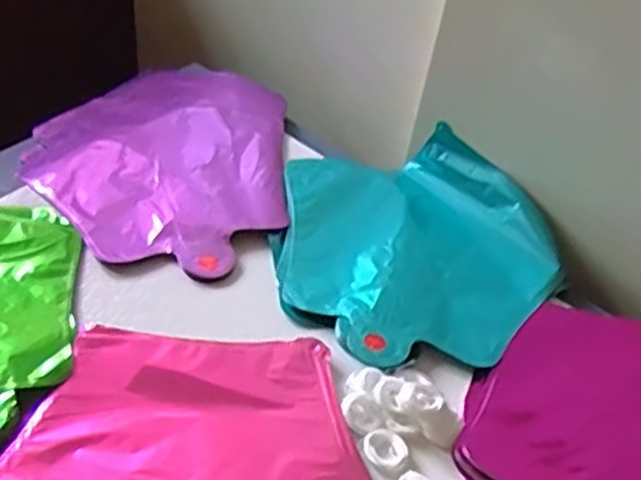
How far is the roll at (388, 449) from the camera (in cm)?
47.7
